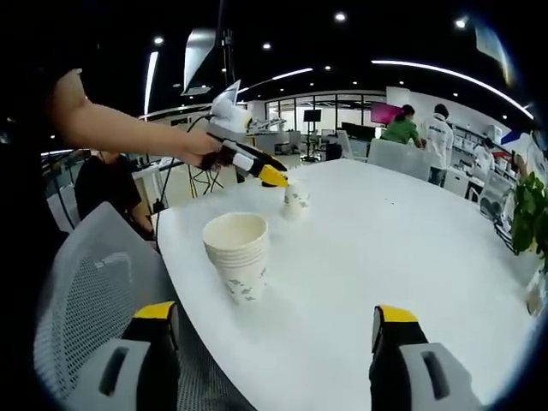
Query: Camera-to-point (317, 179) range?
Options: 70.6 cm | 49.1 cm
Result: 70.6 cm
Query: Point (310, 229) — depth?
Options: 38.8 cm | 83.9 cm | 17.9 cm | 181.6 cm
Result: 38.8 cm
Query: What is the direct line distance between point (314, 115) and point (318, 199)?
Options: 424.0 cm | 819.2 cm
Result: 424.0 cm
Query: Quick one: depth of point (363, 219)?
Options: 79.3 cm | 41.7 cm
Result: 41.7 cm
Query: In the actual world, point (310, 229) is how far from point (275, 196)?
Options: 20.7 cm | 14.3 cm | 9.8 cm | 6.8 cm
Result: 20.7 cm
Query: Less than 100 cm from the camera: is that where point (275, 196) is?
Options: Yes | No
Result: Yes
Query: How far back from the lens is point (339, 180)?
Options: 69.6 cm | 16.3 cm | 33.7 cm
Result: 69.6 cm
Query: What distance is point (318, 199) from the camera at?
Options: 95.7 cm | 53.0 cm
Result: 53.0 cm
